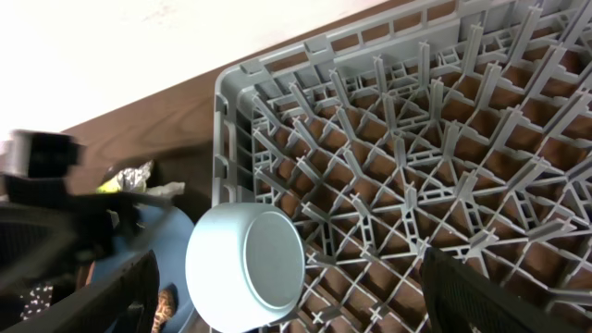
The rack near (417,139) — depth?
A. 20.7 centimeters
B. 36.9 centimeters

B

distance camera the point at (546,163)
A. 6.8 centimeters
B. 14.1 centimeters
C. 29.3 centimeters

C

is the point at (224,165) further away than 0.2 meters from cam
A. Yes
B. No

A

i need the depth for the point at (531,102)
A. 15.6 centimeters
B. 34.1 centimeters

B

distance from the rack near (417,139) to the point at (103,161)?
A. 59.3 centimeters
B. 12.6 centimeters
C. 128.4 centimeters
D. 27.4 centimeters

A

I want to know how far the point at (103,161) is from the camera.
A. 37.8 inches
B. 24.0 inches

B

